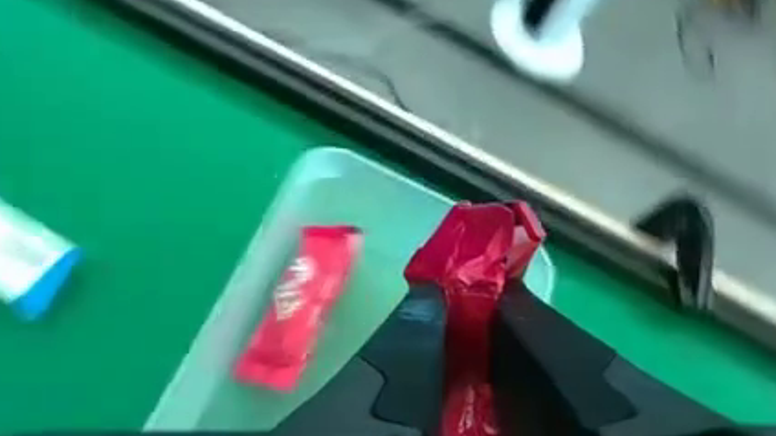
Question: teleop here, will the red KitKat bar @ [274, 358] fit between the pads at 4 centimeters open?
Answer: yes

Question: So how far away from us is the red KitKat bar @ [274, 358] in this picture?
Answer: approximately 26.6 centimeters

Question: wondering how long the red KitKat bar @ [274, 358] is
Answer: approximately 8.6 centimeters

